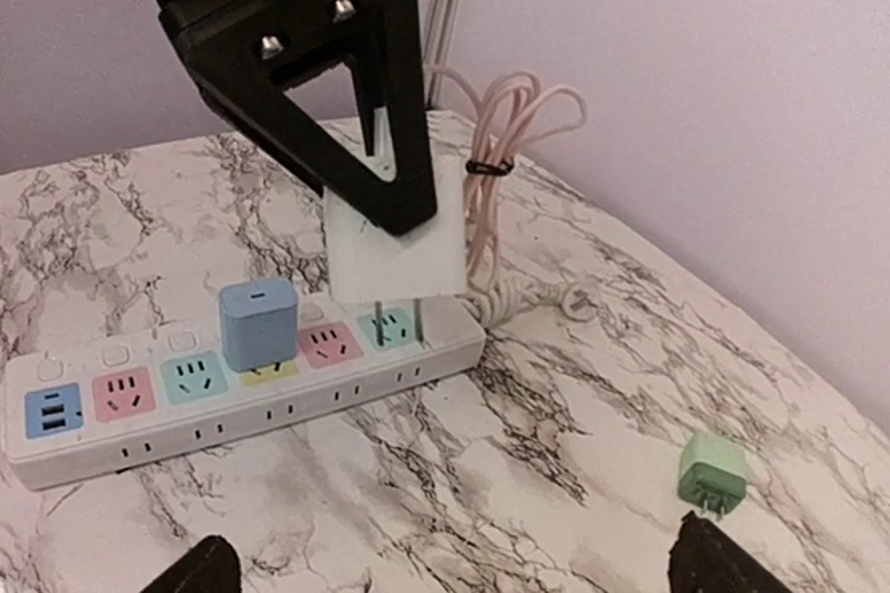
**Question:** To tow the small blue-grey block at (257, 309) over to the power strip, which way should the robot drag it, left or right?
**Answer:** left

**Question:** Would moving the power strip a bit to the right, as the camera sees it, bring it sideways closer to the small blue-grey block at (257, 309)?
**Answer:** yes

